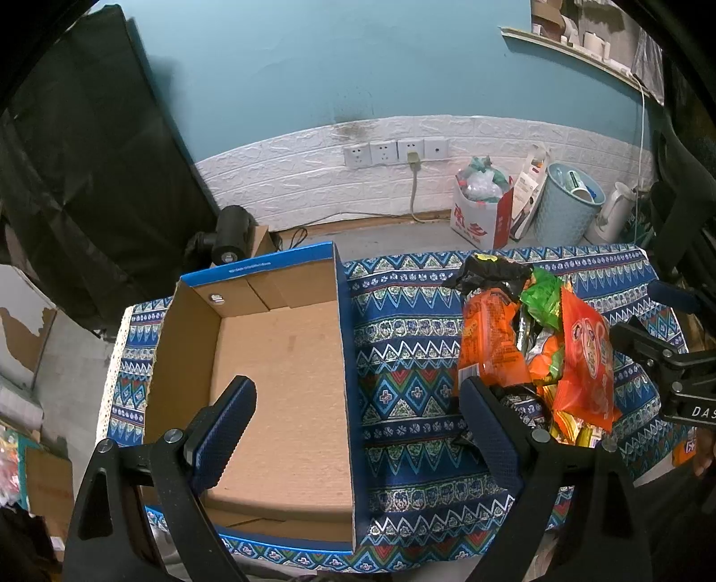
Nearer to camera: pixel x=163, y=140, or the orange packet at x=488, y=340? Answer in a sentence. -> The closer one is the orange packet at x=488, y=340.
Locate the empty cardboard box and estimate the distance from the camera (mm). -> x=278, y=390, 334 millimeters
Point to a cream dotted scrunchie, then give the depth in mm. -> This photo doesn't show any cream dotted scrunchie.
